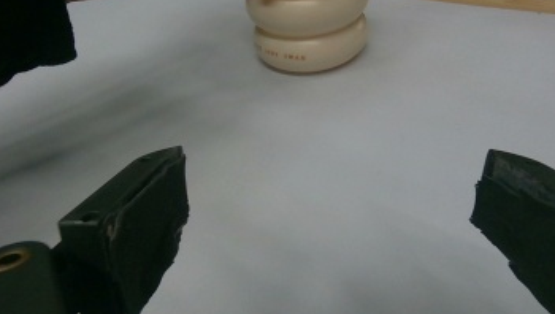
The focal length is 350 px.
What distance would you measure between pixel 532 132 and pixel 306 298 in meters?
0.172

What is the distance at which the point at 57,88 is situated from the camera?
0.338 m

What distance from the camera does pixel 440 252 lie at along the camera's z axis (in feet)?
0.527

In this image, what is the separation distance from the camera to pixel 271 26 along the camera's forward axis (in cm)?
26.5

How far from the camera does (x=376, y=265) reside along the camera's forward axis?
16.2cm

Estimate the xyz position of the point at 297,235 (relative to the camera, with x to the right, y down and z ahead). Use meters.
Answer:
(0.011, 0.041, 0.181)

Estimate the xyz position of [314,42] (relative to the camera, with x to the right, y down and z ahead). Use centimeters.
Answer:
(2.9, -9.0, 26.6)

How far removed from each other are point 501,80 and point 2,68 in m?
0.317

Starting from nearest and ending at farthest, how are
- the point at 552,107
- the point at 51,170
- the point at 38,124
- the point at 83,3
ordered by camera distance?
1. the point at 552,107
2. the point at 51,170
3. the point at 38,124
4. the point at 83,3

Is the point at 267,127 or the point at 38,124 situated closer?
the point at 267,127

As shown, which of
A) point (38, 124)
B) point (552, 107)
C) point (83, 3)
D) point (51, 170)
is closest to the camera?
point (552, 107)

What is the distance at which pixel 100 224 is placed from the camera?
6.3 centimetres

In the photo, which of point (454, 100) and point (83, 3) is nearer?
point (454, 100)

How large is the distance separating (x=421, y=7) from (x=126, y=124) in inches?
12.40

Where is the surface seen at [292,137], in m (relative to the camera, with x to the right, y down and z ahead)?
(0.011, -0.014, 0.236)

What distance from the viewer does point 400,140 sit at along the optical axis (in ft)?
0.715

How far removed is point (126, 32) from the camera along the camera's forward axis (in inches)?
16.36

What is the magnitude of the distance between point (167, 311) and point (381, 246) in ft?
0.346

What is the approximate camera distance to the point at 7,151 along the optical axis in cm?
27.5

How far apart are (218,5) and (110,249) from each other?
1.413ft

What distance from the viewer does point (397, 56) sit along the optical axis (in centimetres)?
29.1

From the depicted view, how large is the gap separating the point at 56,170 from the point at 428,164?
25.0 centimetres

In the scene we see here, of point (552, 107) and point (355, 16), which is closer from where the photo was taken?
point (552, 107)
